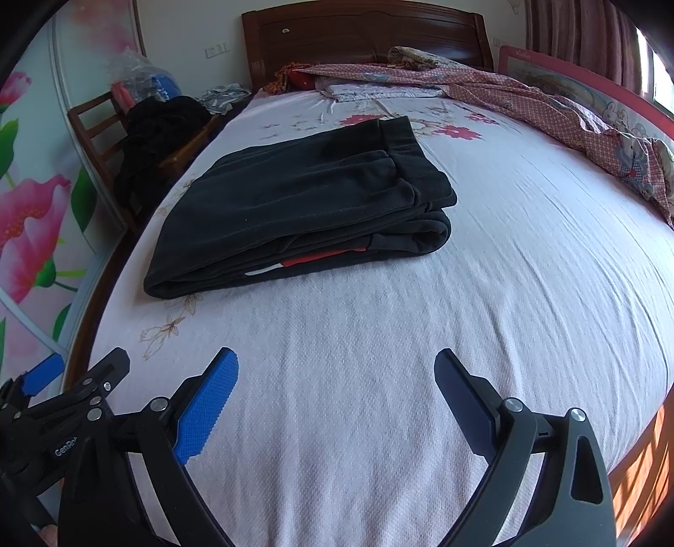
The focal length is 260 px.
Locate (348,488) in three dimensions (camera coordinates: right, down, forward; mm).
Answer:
(6, 121, 117)

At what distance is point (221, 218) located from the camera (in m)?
0.21

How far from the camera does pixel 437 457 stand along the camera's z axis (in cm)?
12.1

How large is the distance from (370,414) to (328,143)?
0.28 m

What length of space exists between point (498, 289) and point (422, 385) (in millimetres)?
109

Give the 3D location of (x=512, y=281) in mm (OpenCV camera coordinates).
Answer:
(156, 0, 195)

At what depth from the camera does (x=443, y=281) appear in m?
0.20

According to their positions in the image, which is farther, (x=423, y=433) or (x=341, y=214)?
(x=341, y=214)

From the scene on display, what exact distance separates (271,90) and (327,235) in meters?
1.30

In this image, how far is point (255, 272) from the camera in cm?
21.4

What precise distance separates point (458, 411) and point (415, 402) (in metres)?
0.07

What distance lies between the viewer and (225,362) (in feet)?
0.34

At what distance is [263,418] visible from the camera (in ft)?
0.49

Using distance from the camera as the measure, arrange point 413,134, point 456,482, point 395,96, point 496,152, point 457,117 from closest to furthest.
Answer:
point 456,482, point 413,134, point 496,152, point 457,117, point 395,96

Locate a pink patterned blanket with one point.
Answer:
(547,105)

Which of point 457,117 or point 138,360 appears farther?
point 457,117

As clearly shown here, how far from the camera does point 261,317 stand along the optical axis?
20.1 cm

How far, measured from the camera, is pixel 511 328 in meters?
0.17
